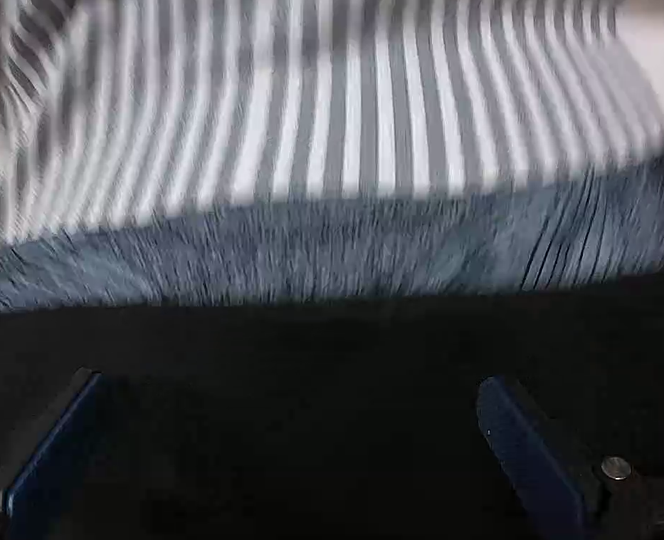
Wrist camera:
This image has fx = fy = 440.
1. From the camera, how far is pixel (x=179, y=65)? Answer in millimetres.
Approximately 193 millimetres.
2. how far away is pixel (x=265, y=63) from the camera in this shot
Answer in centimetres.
Approximately 19.2 centimetres.
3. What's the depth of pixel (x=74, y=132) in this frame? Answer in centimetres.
Approximately 19.9 centimetres.
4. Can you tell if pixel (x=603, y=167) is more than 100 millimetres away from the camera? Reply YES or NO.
YES.
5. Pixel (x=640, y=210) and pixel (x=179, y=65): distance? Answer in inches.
Approximately 9.2 inches.
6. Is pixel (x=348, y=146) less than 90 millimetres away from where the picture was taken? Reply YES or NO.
NO.
